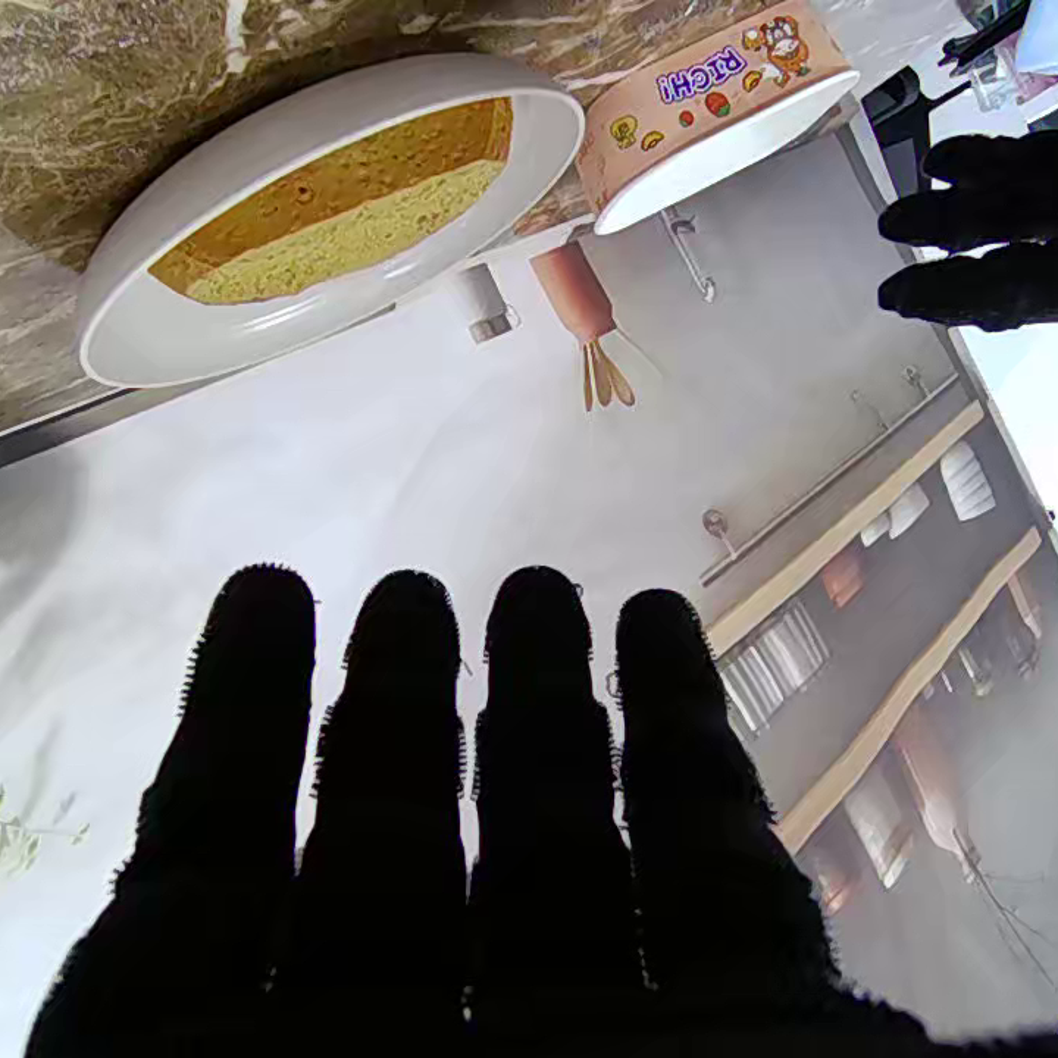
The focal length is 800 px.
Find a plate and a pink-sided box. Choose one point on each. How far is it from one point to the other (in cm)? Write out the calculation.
Plate: at (162, 340), depth ≈ 37.5 cm
Pink-sided box: at (717, 105), depth ≈ 45.4 cm
Offset across the image ≈ 31.5 cm
Depth offset = 45.4 − 37.5 = 7.9 cm
Straight-line distance = √(offset across the image² + depth offset²) = √(31.5² + 7.9²) = 32.5 cm
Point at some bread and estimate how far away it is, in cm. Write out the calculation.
Pixel: (384, 188)
Edges: (177, 290), (510, 135)
Span in pixels = √((510 − 177)² + (290 − 135)²) = 367 px
Physical span ≈ 15.7 cm
Depth = focal length × physical span / span in pixels = 800 × 15.7 / 367 = 34.2 cm
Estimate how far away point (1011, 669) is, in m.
1.144
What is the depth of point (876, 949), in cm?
89.5
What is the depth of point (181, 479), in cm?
62.9
